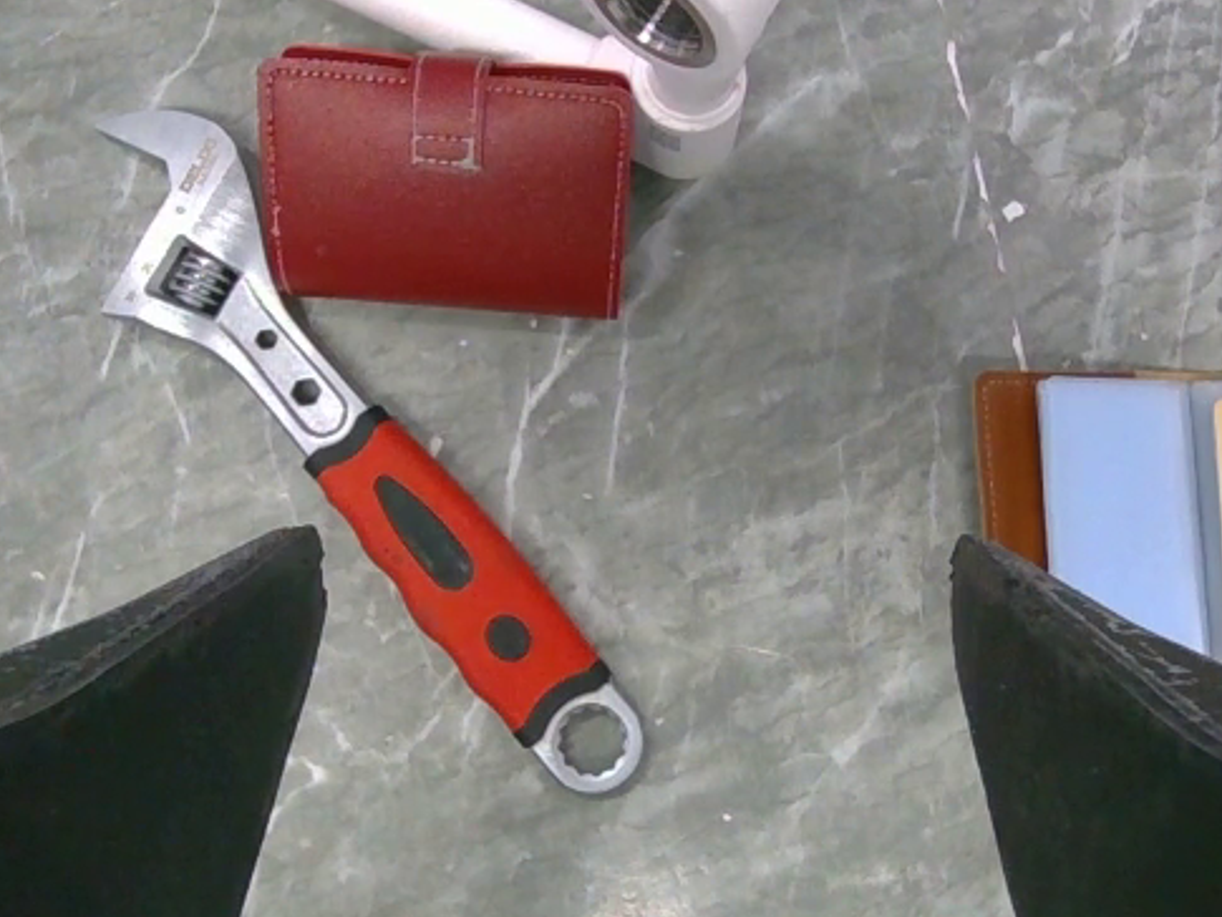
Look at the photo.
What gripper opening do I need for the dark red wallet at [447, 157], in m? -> Approx. 0.072 m
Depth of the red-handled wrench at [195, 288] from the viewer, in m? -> Approx. 0.332 m
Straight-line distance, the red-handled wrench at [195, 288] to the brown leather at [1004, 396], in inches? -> Approx. 9.8 in
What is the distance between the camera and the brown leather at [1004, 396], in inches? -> Approx. 13.0 in
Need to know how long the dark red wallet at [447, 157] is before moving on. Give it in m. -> Approx. 0.102 m
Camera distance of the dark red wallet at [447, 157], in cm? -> Approx. 30.5 cm
